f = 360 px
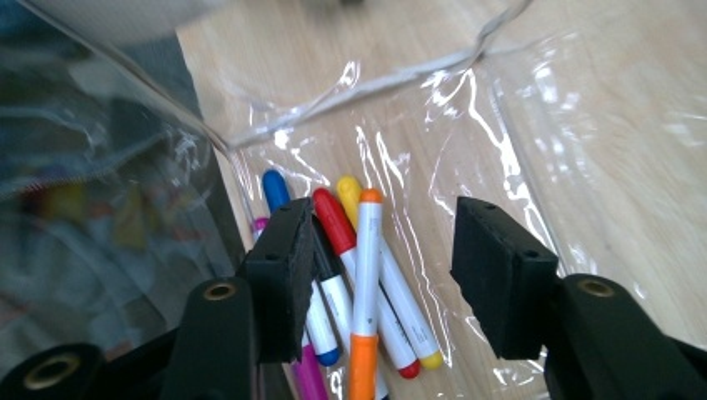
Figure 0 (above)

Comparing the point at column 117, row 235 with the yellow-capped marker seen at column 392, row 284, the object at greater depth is the point at column 117, row 235.
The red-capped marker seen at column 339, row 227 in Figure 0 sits 23.9 cm from the camera.
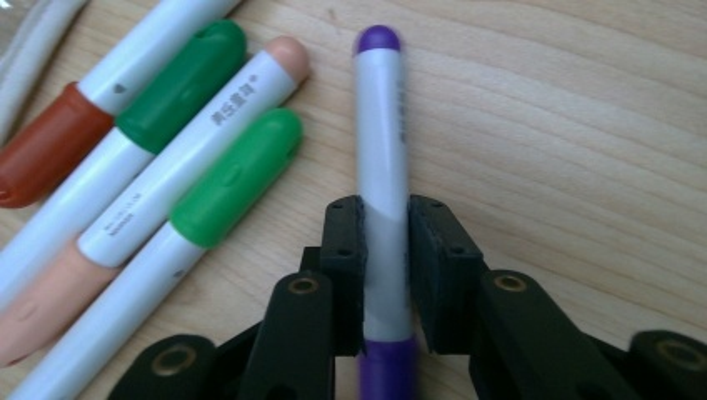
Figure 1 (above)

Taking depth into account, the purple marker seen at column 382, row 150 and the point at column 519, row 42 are 6.2 cm apart.
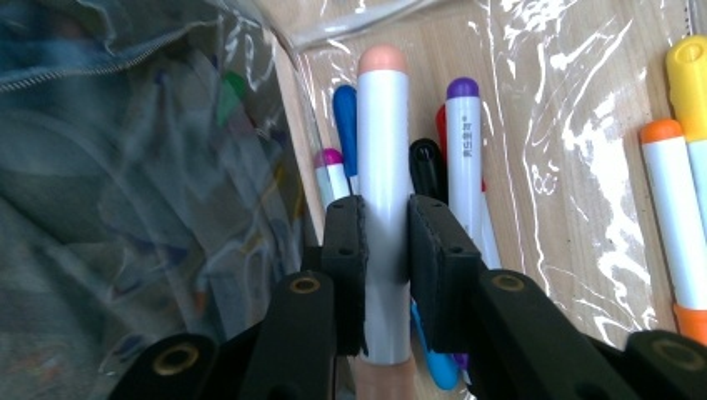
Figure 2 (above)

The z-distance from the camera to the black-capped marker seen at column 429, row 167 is 17.7 cm.
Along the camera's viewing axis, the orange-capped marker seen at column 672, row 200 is 16.5 cm out.
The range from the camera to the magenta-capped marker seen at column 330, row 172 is 18.4 cm.
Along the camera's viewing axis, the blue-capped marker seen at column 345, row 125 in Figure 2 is 18.4 cm out.
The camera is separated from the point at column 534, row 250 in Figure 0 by 7.3 cm.
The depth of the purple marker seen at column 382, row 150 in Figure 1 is 9.0 cm.
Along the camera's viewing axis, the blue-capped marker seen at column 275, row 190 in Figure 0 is 24.6 cm out.
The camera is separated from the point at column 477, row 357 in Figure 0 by 23.5 cm.
